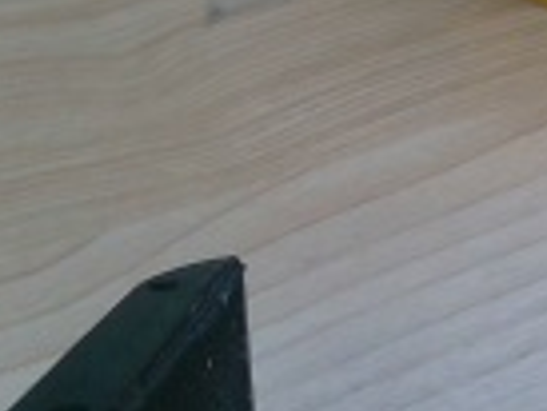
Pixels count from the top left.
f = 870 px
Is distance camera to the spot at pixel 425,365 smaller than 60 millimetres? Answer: no
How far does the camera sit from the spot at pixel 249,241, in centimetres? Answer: about 16.8 centimetres
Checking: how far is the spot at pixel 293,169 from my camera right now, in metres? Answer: about 0.178 metres
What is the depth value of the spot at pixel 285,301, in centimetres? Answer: about 15.9 centimetres
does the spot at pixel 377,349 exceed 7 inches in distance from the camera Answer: no
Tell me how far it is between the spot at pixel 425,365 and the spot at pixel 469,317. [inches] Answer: about 0.5 inches
